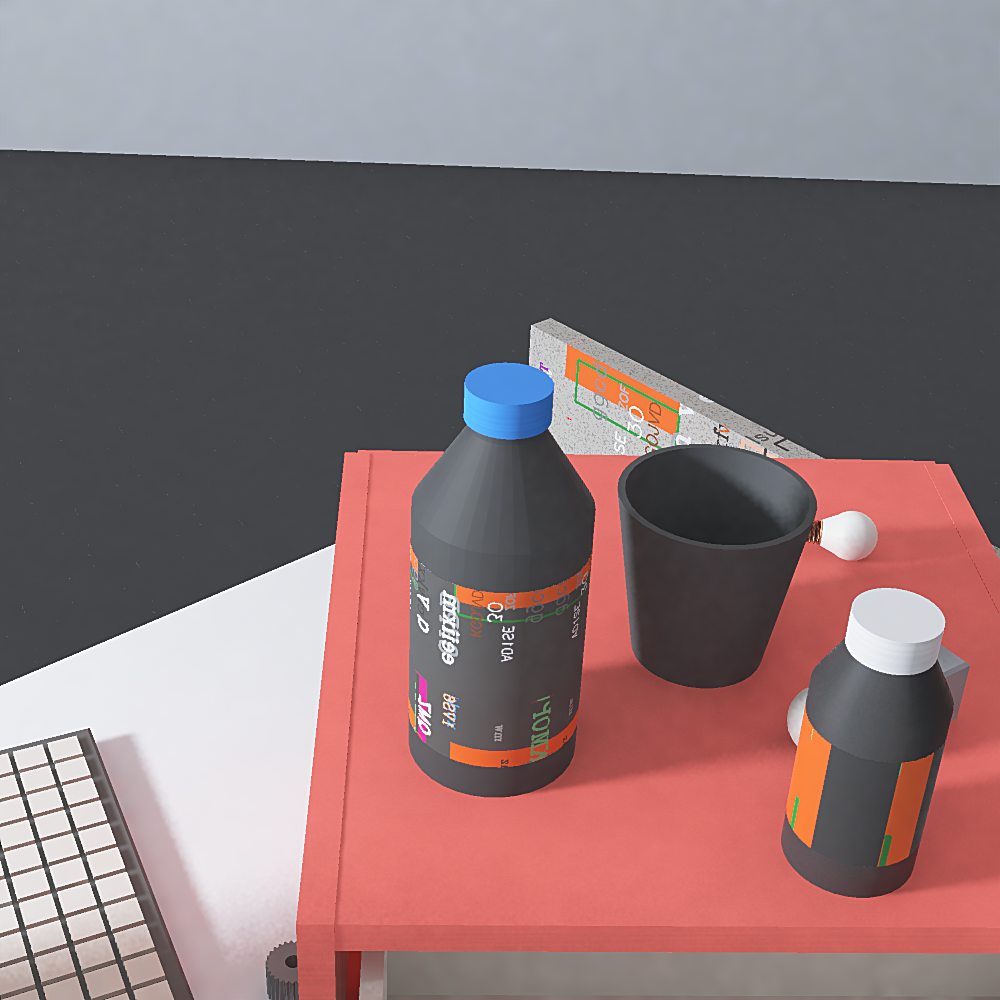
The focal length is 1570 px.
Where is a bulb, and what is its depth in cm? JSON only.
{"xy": [845, 535], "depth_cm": 71.0}
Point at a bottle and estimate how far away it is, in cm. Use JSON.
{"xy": [499, 594], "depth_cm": 53.1}
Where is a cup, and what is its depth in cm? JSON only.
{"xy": [701, 586], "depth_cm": 60.3}
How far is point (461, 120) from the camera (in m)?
3.693
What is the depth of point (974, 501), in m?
2.545
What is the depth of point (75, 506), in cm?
242.5
